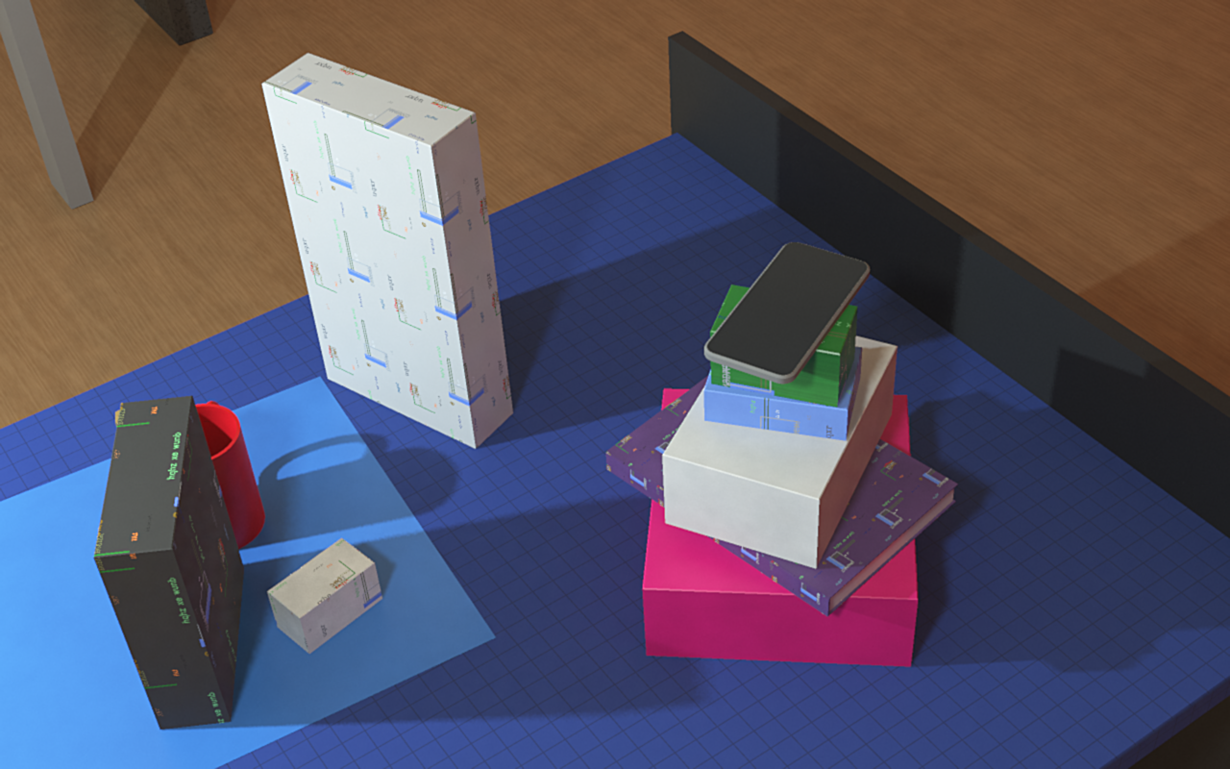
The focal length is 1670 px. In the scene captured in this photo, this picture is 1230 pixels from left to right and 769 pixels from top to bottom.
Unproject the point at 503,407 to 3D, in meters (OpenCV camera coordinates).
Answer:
(-0.104, 0.021, 1.554)

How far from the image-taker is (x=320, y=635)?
137.0 cm

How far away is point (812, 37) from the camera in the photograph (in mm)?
3239

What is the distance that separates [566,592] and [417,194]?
13.96 inches

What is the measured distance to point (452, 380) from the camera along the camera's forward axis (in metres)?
1.495

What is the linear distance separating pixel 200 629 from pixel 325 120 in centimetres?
42.8

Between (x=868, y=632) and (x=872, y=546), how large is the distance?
0.232 ft

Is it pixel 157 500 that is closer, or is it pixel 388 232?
pixel 157 500

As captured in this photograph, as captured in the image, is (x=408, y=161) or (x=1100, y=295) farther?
(x=1100, y=295)

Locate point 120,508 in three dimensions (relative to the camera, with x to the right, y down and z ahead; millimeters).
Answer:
(-361, 90, 1219)

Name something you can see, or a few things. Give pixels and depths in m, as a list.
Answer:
- box (172, 562): 1.195 m

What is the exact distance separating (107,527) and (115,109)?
2146 millimetres

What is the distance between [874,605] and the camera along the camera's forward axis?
4.211 ft

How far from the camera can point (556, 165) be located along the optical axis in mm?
2958

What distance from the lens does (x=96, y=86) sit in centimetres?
323.5

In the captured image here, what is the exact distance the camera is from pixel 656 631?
1.329m

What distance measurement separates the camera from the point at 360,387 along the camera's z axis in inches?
62.87

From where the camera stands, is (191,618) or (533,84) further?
(533,84)
